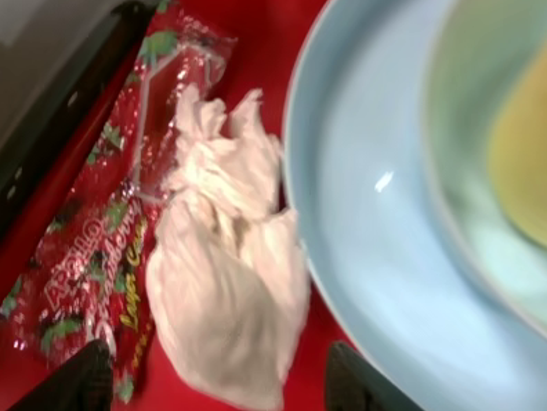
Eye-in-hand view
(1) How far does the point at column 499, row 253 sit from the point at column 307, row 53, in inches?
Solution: About 3.3 in
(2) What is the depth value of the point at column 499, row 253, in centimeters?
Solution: About 14.1 cm
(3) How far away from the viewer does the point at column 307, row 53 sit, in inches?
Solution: About 5.7 in
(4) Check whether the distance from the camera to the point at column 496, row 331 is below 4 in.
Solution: No
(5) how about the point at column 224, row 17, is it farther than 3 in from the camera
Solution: Yes
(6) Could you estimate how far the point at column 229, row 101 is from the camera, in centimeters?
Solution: About 16.6 cm
